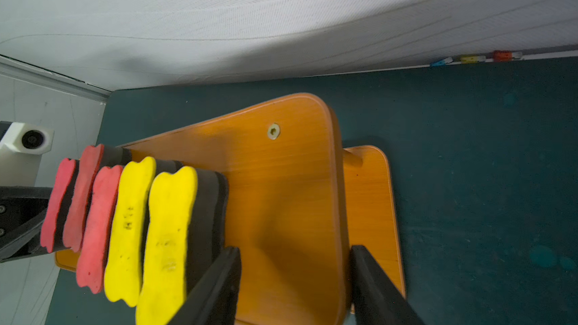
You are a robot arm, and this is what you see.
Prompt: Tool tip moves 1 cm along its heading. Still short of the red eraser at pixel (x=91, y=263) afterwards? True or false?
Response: true

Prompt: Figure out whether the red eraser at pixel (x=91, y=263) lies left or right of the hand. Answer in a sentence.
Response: Compared with the jaws, the red eraser at pixel (x=91, y=263) is off to the left.

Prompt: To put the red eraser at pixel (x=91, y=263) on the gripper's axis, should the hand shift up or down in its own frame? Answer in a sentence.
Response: For pointing at the red eraser at pixel (x=91, y=263), the required vertical shift in gripper coordinates is down.

